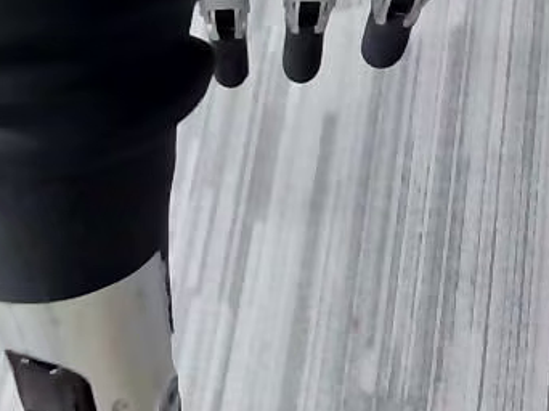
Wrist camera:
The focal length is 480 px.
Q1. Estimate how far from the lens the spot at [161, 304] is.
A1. 0.076 m.

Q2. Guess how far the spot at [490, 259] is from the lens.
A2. 0.598 m.

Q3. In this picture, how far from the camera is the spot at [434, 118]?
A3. 0.677 m.

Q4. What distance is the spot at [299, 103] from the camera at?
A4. 0.828 m.

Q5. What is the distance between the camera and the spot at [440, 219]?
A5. 0.641 m.

